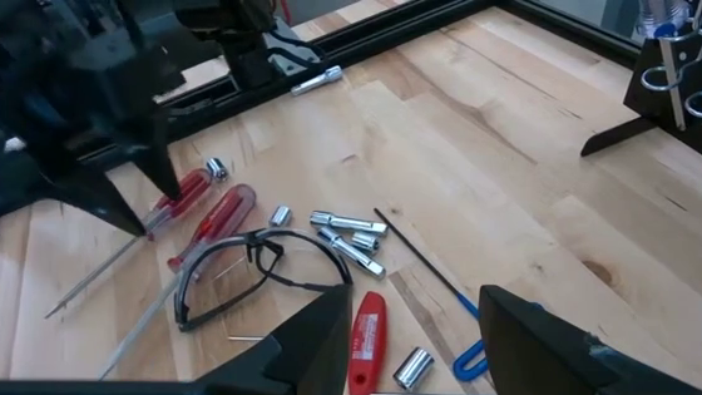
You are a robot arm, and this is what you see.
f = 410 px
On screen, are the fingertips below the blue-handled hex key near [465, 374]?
No.

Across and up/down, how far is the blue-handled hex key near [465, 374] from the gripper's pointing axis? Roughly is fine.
Right by 5 centimetres; down by 13 centimetres.

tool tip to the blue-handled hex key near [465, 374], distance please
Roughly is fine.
Roughly 18 centimetres.

